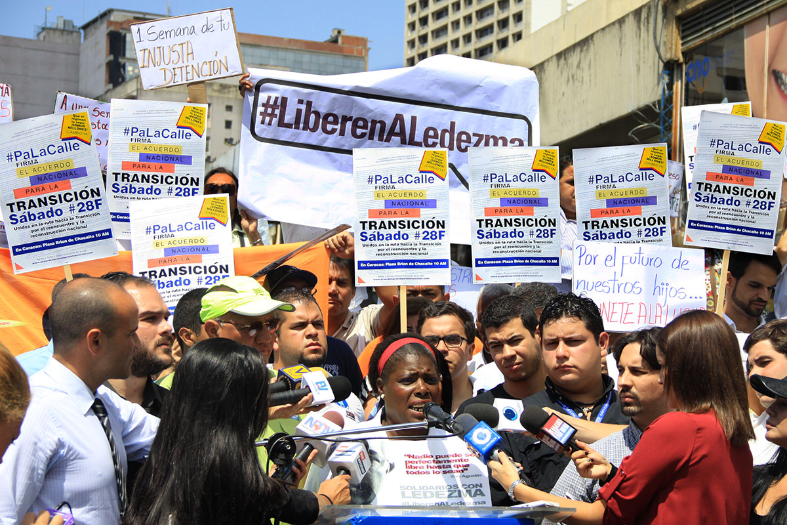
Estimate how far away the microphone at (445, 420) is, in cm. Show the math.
Edges: (424, 404), (460, 434)
True size across the view ≈ 16.8 cm
Apparent size = √((460 − 424)² + (434 − 404)²) = 47 px
Focal length ≈ 850 px
Depth = focal length × true size / apparent size = 850 × 16.8 / 47 = 303.8 cm
